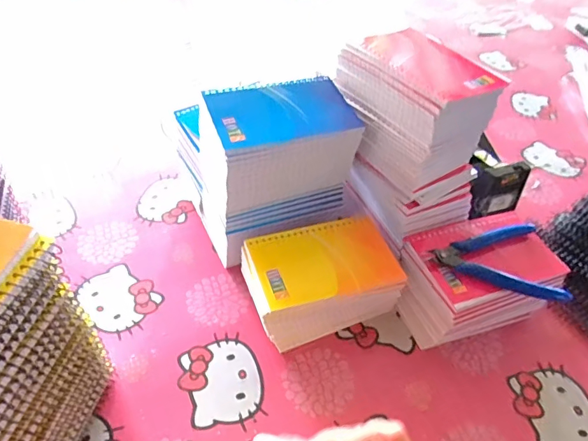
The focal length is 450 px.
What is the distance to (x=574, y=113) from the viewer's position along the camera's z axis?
0.811m

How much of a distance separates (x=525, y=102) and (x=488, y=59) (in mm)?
153

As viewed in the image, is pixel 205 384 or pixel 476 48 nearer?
pixel 205 384

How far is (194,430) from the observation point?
14.93 inches

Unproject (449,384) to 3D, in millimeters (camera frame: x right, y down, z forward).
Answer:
(145, 154, 436)

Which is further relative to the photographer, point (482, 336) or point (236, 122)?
point (482, 336)

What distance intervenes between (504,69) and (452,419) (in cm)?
72.3

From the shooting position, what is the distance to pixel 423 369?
442 millimetres

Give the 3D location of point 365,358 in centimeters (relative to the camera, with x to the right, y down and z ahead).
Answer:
(6.8, 13.4, 44.4)

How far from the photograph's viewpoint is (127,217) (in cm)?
53.6

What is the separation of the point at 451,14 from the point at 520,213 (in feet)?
2.182

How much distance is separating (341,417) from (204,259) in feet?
0.719

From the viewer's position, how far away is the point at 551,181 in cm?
66.3

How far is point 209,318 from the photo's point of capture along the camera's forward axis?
455mm

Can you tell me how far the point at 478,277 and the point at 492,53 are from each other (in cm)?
66.3

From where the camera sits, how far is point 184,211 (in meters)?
0.552

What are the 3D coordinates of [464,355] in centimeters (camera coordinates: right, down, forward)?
(16.7, 13.3, 45.9)

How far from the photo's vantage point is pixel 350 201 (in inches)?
20.84

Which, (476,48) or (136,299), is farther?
(476,48)

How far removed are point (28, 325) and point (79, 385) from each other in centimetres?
9.9

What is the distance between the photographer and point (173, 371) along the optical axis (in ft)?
1.351

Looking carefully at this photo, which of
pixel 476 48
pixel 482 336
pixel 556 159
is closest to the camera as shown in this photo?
pixel 482 336

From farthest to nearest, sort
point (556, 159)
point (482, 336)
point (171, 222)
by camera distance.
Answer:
point (556, 159) → point (171, 222) → point (482, 336)
